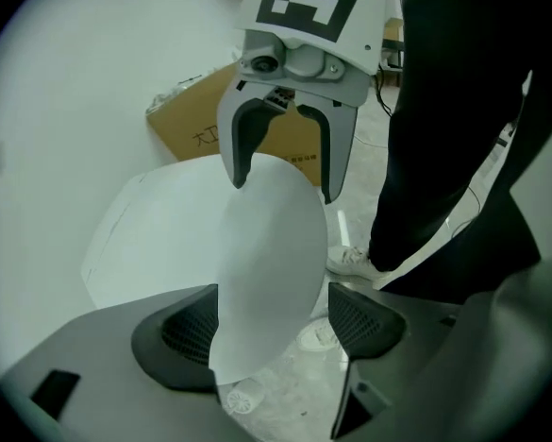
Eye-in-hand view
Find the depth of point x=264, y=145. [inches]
23.7 inches

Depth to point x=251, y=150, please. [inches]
5.6 inches

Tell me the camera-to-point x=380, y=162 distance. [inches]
31.1 inches

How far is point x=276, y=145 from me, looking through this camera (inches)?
23.6 inches

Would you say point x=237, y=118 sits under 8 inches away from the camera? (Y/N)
Y

